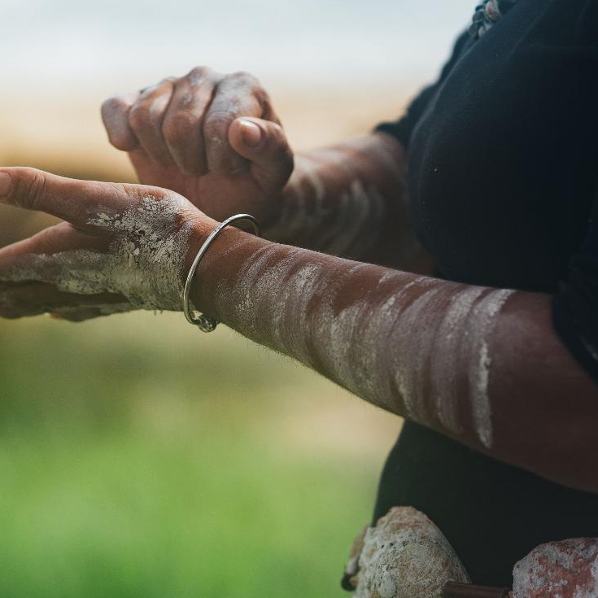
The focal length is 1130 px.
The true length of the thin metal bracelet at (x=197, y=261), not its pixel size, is 0.063 m.
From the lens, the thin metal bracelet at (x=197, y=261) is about 0.600 m away.
